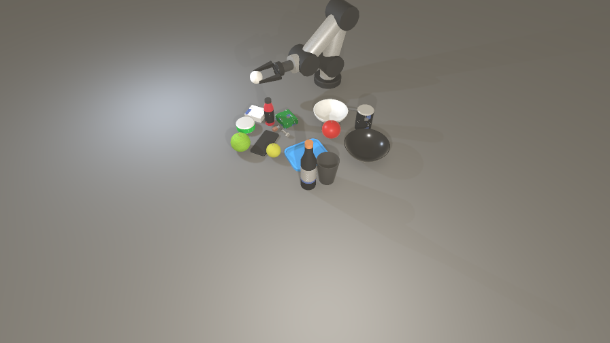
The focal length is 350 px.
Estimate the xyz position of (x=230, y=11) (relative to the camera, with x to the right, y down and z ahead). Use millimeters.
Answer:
(-500, -1076, 2353)

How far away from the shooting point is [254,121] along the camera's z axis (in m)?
1.58

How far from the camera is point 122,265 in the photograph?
116.0cm

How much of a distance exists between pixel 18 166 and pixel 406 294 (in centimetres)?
158.9

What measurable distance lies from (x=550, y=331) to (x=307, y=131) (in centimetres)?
111.6

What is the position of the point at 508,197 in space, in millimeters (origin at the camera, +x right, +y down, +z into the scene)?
(783, 98, 1352)

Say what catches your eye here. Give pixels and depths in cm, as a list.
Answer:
- can [245, 124]: 156.3 cm
- box [286, 118]: 160.1 cm
- bowl [330, 110]: 167.7 cm

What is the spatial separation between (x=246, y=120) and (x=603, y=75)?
6.280 feet

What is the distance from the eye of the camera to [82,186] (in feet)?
4.52

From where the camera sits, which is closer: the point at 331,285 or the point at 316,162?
the point at 331,285

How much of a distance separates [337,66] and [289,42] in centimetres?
51.2

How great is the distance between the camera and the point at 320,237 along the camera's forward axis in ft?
4.05

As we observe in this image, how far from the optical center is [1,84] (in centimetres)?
181.0

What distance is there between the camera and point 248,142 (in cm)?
146.6

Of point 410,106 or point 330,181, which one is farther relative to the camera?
point 410,106

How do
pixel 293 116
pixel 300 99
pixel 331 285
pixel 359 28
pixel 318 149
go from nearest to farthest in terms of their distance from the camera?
1. pixel 331 285
2. pixel 318 149
3. pixel 293 116
4. pixel 300 99
5. pixel 359 28

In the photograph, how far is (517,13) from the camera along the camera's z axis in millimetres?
2347

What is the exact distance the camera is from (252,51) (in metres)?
2.03
